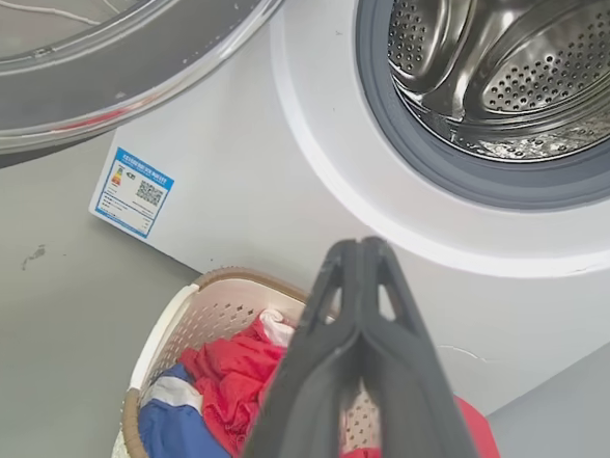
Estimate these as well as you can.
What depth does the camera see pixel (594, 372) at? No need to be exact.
~1.02 m

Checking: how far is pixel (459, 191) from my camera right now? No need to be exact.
~0.52 m

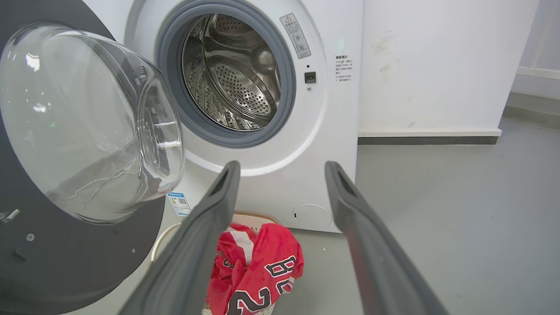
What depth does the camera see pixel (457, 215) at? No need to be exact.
~0.67 m

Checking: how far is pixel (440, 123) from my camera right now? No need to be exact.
~0.98 m

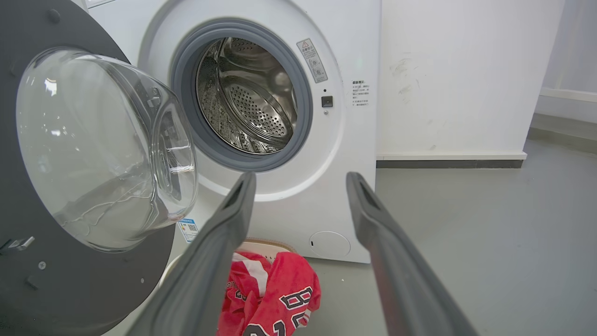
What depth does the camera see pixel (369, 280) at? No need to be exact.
~0.63 m

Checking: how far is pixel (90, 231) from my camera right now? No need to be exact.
~0.26 m

